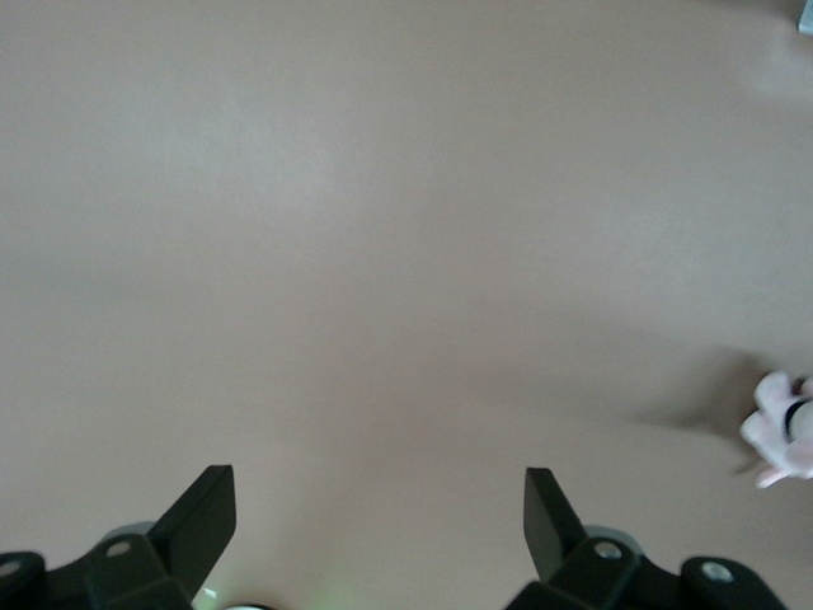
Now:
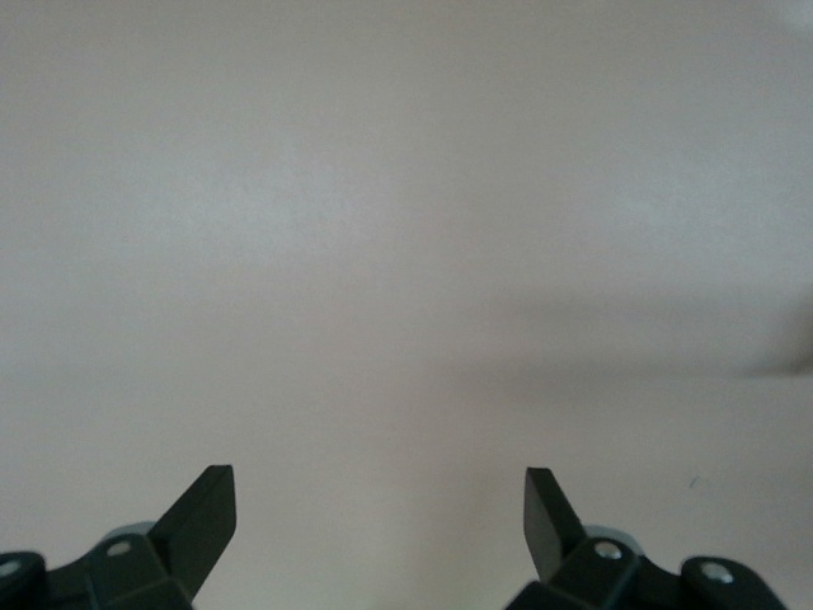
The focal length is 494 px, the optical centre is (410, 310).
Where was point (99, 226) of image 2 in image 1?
[23, 139]
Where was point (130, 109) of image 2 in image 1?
[72, 24]
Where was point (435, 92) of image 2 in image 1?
[387, 76]
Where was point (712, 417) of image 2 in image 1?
[596, 453]
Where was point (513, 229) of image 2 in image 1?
[439, 230]
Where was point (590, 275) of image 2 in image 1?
[506, 291]
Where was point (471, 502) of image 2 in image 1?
[349, 488]
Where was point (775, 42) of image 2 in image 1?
[730, 101]
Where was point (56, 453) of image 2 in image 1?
out of view
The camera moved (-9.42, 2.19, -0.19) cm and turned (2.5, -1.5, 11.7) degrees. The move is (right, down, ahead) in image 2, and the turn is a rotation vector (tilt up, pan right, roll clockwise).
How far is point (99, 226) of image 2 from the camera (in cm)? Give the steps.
In image 1: (23, 139)
Lens distortion: small
With the camera's turn undone = (23, 139) rotated by (-2.5, 1.5, -11.7) degrees = (24, 244)
Shift in x = 24 - 99 = -75 px
Pixels from centre = 24 - 410 = -386 px
Depth = (focal length * move right - pixels from centre * move ahead) / shift = (494 * (-9.42) - (-386) * (-0.19)) / (-75) = (-4653.48 - 73.34) / (-75) = -4726.82 / (-75) = 63.0 cm
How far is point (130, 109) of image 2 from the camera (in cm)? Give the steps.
In image 1: (72, 24)
Lens distortion: small
With the camera's turn undone = (72, 24) rotated by (-2.5, 1.5, -11.7) degrees = (51, 126)
Shift in x = 51 - 130 = -79 px
Pixels from centre = 51 - 410 = -359 px
Depth = (focal length * move right - pixels from centre * move ahead) / shift = (494 * (-9.42) - (-359) * (-0.19)) / (-79) = (-4653.48 - 68.21) / (-79) = -4721.69 / (-79) = 59.8 cm
